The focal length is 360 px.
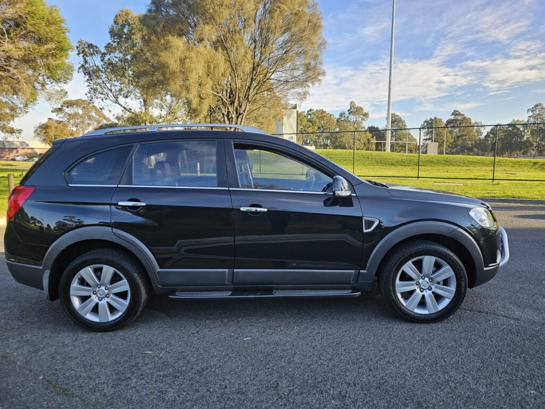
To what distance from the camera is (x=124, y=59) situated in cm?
3691

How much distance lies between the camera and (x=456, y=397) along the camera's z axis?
2.33 metres

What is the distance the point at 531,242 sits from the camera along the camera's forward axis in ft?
20.5

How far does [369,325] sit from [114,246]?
2444mm

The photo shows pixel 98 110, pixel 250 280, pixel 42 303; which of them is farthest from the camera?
pixel 98 110

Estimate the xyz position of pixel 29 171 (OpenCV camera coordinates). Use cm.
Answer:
(-230, -32, 345)

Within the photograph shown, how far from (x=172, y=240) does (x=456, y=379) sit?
2439 millimetres

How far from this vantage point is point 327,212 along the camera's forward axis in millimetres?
3268

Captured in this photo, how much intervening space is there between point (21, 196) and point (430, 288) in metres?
3.82

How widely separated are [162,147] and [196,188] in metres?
0.54

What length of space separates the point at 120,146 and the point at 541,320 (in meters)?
4.22

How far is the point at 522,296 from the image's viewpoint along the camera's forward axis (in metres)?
3.92

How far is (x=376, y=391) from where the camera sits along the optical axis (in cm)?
240

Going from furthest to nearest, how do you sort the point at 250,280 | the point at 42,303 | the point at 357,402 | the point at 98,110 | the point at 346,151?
the point at 98,110, the point at 346,151, the point at 42,303, the point at 250,280, the point at 357,402

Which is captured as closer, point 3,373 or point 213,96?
point 3,373

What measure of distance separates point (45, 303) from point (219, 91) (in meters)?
20.5

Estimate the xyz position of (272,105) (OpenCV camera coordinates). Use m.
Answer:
(0.02, -6.70, 24.53)

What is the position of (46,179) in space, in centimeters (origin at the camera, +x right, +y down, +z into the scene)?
(-208, -23, 334)

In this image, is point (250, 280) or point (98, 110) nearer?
point (250, 280)

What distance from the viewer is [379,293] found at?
164 inches

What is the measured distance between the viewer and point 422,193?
3.57m

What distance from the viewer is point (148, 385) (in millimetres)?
2490

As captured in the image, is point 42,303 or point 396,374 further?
point 42,303
